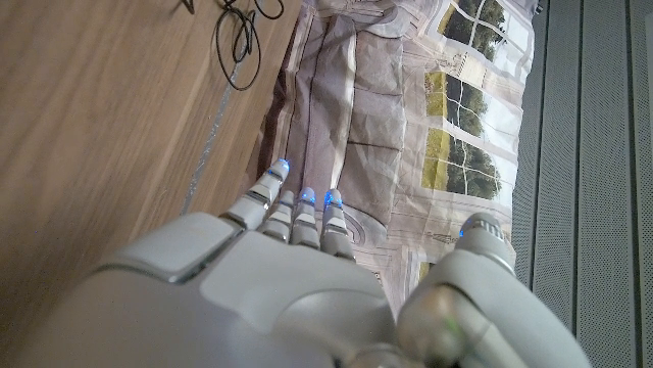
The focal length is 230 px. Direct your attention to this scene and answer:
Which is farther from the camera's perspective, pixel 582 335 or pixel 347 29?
pixel 582 335

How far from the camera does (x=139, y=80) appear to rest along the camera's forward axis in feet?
0.54

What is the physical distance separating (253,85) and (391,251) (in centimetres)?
49.9

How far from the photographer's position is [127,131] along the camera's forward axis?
167mm

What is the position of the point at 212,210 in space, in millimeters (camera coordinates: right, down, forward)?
(-213, 30, 410)

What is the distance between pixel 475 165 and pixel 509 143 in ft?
0.80

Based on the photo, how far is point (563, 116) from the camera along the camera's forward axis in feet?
4.41

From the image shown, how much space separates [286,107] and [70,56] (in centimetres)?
50.9

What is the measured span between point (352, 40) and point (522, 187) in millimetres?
1390

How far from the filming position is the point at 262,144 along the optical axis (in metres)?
0.58

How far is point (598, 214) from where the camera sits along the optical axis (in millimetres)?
1071

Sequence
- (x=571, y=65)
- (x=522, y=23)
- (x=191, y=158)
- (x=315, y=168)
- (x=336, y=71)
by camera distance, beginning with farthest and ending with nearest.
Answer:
(x=571, y=65), (x=522, y=23), (x=336, y=71), (x=315, y=168), (x=191, y=158)

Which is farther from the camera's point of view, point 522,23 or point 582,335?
point 582,335

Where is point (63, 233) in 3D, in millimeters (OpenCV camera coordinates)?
(-167, 24, 142)

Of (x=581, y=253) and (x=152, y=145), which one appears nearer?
(x=152, y=145)

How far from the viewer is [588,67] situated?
1313 millimetres

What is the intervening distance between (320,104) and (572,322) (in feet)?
4.65

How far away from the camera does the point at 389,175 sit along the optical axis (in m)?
0.61

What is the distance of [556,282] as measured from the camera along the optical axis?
43.98 inches

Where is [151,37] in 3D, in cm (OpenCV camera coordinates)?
(-13.0, -10.3, 16.4)

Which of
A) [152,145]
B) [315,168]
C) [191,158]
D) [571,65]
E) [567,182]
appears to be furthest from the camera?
[571,65]

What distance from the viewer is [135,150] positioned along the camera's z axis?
18.1cm

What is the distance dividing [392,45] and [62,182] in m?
0.79
